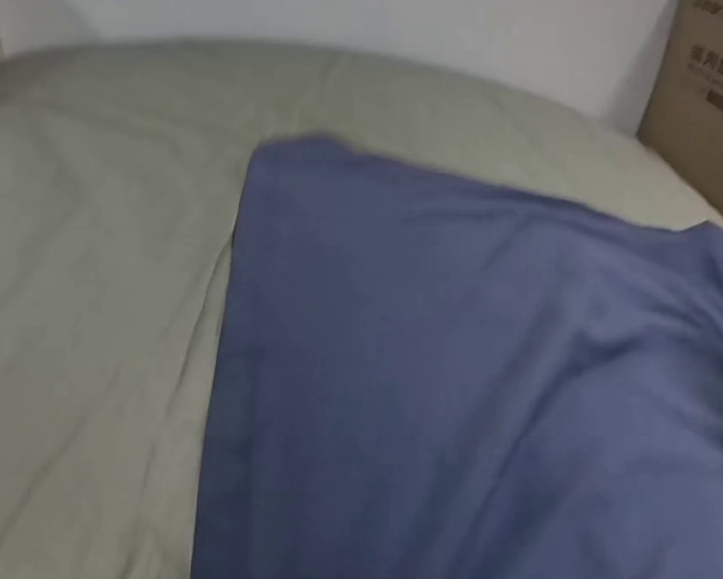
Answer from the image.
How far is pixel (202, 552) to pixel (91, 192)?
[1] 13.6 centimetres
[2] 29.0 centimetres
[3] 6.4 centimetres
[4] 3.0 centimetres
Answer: 2
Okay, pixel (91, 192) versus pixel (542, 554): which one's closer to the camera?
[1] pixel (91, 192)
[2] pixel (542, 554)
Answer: 2
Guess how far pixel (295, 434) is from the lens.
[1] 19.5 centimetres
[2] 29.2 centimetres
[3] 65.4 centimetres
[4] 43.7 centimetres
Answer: 1
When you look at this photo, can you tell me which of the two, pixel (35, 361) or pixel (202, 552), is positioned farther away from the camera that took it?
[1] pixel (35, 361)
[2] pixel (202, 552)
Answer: 1
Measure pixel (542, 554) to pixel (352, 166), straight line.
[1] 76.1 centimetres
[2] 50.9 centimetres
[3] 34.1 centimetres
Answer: 3
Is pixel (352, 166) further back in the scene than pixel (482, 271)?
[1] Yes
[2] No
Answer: 1
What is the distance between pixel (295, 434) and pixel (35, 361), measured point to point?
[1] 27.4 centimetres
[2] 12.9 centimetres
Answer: 2
